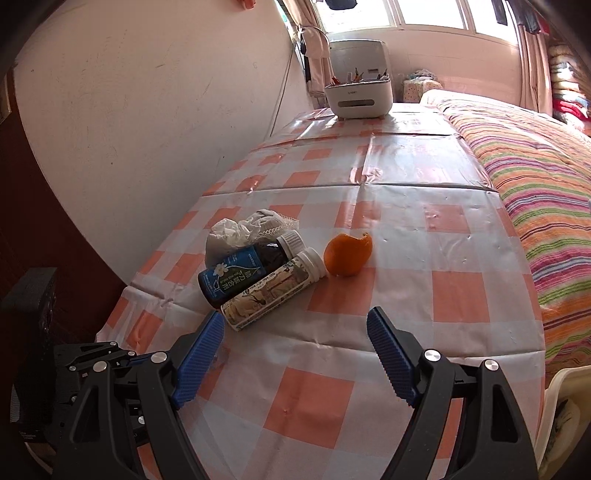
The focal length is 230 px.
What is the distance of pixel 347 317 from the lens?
7.30 inches

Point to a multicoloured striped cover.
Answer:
(535, 192)

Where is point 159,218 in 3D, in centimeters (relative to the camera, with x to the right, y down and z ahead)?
(-38.9, -9.6, 56.1)

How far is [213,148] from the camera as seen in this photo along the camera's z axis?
2.298 feet

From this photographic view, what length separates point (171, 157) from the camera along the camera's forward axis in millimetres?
563

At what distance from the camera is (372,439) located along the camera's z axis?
0.108 metres

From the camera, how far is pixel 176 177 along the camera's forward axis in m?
0.594

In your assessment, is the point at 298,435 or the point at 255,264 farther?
the point at 255,264

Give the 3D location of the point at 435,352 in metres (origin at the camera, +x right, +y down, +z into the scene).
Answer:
(0.055, 0.040, 0.071)

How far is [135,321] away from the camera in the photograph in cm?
24.9

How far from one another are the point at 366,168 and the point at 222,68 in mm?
756

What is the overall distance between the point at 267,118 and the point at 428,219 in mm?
971

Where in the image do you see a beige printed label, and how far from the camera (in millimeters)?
[273,291], 197 millimeters

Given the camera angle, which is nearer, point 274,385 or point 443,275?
point 274,385

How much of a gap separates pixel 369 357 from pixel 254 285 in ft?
0.389

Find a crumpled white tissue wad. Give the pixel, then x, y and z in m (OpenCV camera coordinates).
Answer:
[240,230], at (-0.055, -0.021, 0.225)

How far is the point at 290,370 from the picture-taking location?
165mm

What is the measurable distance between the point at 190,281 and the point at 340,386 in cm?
22.4

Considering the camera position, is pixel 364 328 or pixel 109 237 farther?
pixel 109 237

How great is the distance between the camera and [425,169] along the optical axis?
31.4 centimetres
